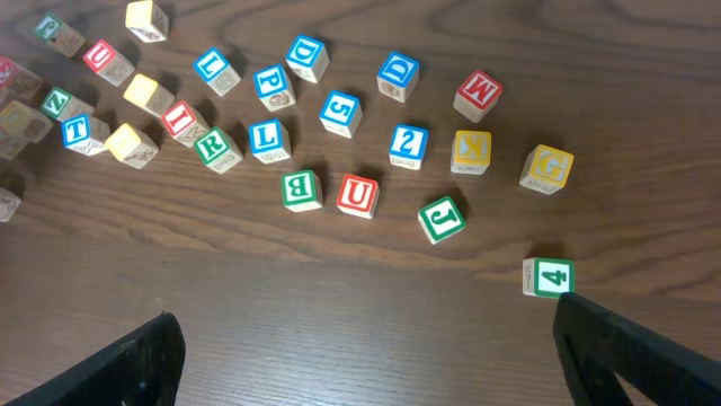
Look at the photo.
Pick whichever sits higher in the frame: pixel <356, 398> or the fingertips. the fingertips
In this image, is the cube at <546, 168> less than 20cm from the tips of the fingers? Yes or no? no
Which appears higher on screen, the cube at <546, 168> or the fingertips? the cube at <546, 168>
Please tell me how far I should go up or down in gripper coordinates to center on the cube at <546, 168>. down: 3.1cm
